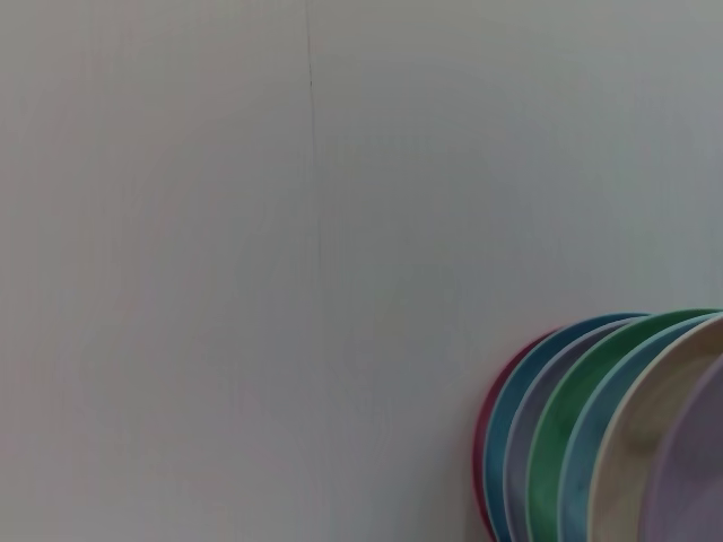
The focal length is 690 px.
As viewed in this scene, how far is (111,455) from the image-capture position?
445 millimetres

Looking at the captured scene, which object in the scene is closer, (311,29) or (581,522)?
(581,522)

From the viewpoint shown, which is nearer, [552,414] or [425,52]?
[552,414]

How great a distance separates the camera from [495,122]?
477 millimetres

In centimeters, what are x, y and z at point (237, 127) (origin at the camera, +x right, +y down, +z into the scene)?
(-7.9, -10.1, 47.1)

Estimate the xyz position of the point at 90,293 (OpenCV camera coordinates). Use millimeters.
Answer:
(-173, 13, 455)

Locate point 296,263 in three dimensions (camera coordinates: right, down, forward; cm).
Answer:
(-3.9, -0.7, 46.2)

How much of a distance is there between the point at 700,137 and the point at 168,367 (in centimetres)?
39.3

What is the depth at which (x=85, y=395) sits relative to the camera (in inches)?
17.64

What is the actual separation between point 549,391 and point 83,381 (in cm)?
29.1

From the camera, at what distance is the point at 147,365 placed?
1.482 ft

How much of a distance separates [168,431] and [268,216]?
0.15 meters

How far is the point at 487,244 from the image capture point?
1.538 feet

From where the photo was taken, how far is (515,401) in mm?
409

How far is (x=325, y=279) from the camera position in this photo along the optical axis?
462 mm

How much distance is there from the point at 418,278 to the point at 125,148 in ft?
0.71

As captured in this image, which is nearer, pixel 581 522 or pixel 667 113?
pixel 581 522

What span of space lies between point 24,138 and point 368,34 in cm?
24.3

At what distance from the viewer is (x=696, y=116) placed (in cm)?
48.0

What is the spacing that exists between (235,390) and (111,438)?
0.08m

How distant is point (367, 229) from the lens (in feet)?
1.53
